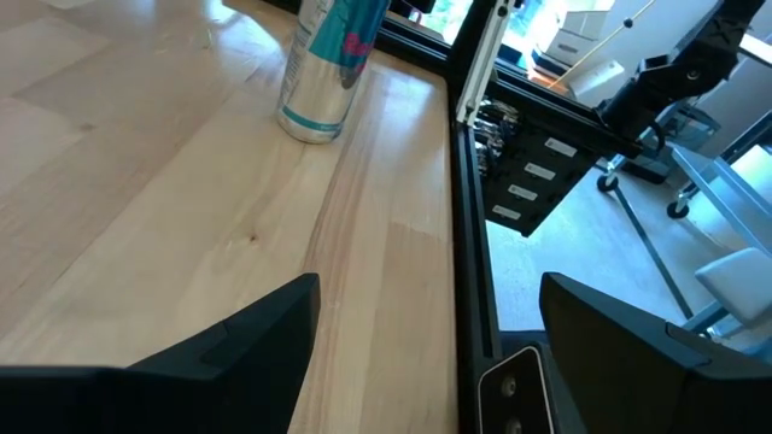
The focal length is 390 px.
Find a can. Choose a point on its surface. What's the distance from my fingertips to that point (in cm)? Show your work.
Where the fingertips would meet: pixel (425, 289), depth: about 11.0 cm
Can: pixel (339, 23), depth: about 24.7 cm
Ahead = object depth - fingertip depth = 24.7 - 11.0 = 13.7 cm
Right of the fingertips: about -4.2 cm
Down from the fingertips: about -14.5 cm
Total distance = sqrt(ahead^2 + right^2 + down^2) = sqrt(13.7^2 + (-4.2)^2 + (-14.5)^2) = 20.4 cm
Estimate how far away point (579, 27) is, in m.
2.548
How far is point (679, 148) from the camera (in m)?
2.562
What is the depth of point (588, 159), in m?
0.534
